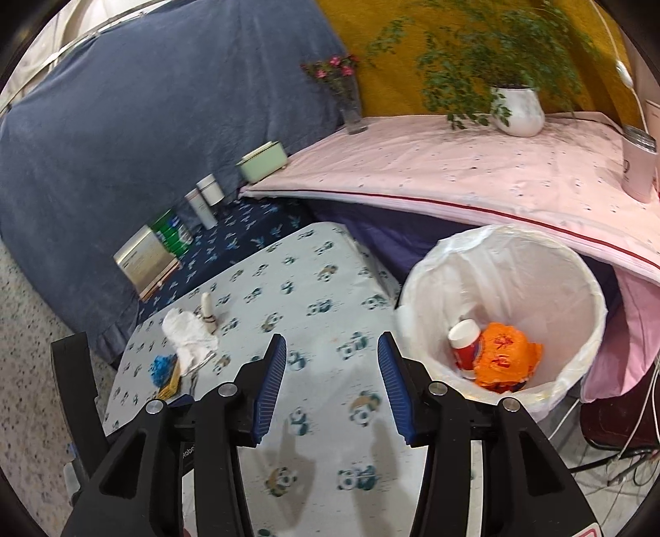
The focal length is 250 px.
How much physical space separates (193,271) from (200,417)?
2.656 feet

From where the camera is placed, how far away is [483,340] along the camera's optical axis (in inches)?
13.46

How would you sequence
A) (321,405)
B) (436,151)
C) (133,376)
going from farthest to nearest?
(436,151) > (133,376) > (321,405)

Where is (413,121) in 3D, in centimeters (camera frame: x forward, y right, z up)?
(86.7, 33.2, 63.9)

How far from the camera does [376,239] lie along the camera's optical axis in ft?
2.714

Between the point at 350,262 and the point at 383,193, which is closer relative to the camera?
the point at 350,262

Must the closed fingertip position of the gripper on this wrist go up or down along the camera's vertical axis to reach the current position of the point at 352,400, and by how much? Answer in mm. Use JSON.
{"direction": "down", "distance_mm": 85}

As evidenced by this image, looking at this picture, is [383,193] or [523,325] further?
[383,193]

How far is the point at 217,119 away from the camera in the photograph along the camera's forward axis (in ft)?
2.818

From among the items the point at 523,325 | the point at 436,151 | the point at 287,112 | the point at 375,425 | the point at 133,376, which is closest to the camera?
the point at 375,425

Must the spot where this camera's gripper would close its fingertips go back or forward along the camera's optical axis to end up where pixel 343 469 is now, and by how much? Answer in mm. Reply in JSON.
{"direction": "forward", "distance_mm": 53}

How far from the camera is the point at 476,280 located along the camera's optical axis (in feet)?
1.097

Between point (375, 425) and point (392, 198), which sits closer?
point (375, 425)

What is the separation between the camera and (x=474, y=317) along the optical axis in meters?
0.384

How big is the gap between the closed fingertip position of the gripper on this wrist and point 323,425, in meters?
0.145

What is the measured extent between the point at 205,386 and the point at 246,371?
308 millimetres

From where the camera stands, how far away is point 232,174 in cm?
102.1

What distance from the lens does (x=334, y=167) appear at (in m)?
0.715

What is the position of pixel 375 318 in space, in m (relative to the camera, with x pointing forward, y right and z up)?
(0.298, 0.052, -0.048)

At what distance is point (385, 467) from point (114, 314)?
3.737 feet

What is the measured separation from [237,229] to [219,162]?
0.388 metres

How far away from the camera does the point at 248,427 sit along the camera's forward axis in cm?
6.1

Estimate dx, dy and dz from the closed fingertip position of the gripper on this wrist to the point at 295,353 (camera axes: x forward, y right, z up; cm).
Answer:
(17.8, -4.6, -5.7)

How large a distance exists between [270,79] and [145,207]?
787 mm

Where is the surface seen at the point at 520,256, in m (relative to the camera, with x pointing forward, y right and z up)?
(0.297, 0.273, 0.030)

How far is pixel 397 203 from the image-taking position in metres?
0.445

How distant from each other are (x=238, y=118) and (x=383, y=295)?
1.035m
